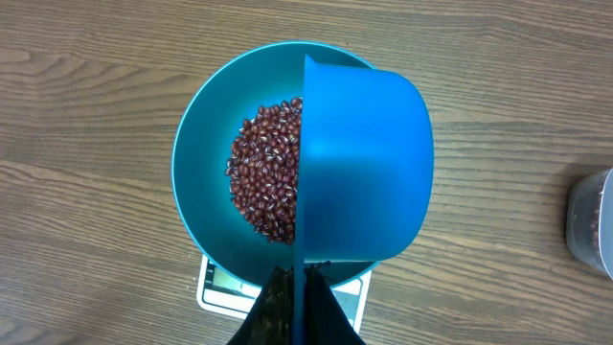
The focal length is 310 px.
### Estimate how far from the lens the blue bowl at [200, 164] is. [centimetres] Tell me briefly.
Along the camera's viewing axis, the blue bowl at [200, 164] is 23.6 centimetres out.

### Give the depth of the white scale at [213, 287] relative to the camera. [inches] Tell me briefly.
The white scale at [213, 287] appears at a camera distance of 11.3 inches.

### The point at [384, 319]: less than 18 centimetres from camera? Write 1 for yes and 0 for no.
0

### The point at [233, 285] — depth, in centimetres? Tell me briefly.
In this image, the depth of the point at [233, 285] is roughly 28.4 centimetres.

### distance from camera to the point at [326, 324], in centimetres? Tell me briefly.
The point at [326, 324] sits 6.1 centimetres from the camera.

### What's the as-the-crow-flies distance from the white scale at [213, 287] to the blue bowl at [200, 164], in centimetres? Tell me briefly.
distance from the white scale at [213, 287] to the blue bowl at [200, 164] is roughly 12.3 centimetres

